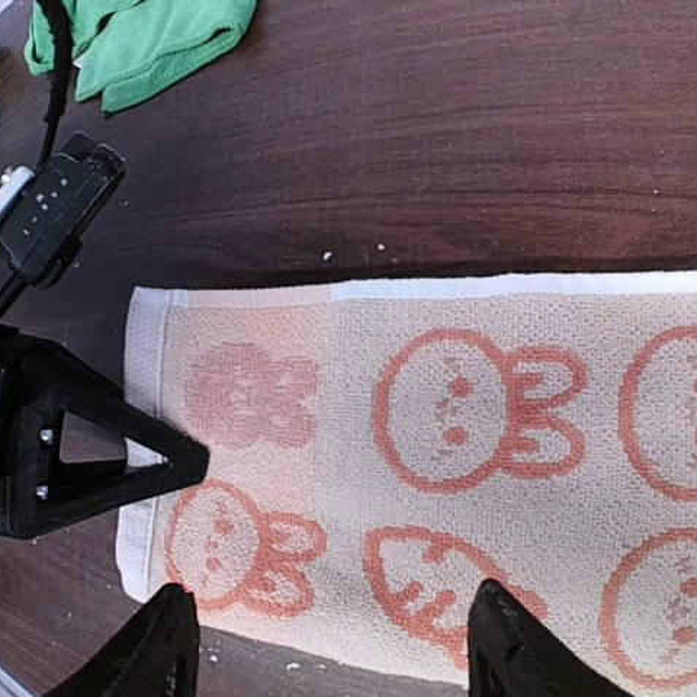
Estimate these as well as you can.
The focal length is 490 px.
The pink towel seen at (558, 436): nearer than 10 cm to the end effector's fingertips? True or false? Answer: True.
